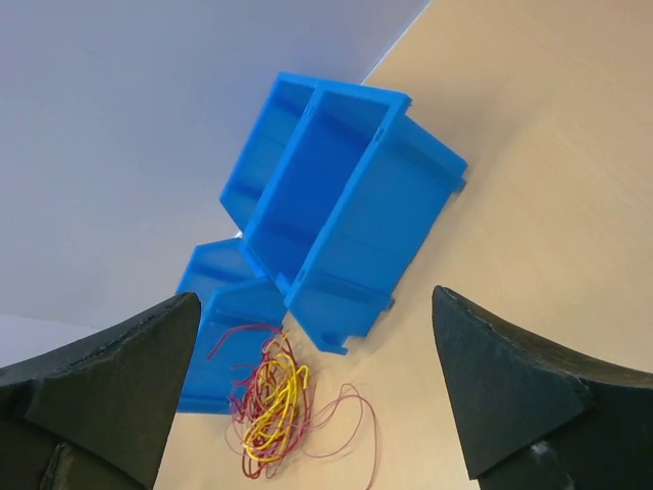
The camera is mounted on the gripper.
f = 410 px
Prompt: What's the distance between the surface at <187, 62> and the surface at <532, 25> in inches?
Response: 15.9 inches.

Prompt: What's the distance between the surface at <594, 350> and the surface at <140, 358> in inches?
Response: 10.7 inches.

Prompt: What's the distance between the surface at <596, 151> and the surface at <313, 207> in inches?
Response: 11.3 inches.

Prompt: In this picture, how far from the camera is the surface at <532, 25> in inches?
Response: 14.8 inches.

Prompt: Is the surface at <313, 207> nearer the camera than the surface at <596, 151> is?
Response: No.

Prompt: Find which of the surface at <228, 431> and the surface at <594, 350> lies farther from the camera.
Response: The surface at <228, 431>.

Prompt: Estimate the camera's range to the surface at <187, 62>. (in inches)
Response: 20.5 inches.

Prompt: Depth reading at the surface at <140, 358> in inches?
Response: 4.1 inches.

